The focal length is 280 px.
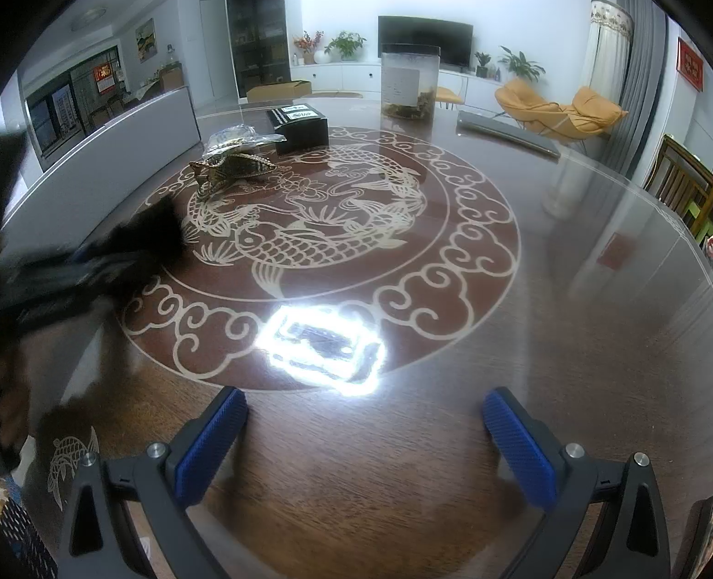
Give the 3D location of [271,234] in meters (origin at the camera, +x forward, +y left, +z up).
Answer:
(0.183, 0.058, 0.038)

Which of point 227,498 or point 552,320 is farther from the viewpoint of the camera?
point 552,320

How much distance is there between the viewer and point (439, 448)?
9.7 cm

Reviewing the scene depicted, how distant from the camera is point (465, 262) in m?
0.162

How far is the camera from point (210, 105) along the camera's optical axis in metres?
2.974

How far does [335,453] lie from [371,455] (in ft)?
0.047

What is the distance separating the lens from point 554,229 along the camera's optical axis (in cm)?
18.8

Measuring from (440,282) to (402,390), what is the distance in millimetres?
66

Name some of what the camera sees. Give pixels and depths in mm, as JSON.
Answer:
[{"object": "patterned table", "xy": [450, 250], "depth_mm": 169}]

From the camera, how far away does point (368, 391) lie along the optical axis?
0.115m

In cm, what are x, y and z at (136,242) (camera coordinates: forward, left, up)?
(14.5, 14.6, 3.4)

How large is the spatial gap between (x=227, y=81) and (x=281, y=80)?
1106 millimetres

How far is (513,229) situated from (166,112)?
0.440 meters

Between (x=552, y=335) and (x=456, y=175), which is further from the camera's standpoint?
(x=456, y=175)

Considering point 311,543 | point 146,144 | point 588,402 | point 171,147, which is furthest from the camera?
point 171,147

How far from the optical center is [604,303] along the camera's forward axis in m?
0.140

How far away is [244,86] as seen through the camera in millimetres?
2616

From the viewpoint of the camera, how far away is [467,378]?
11.6cm
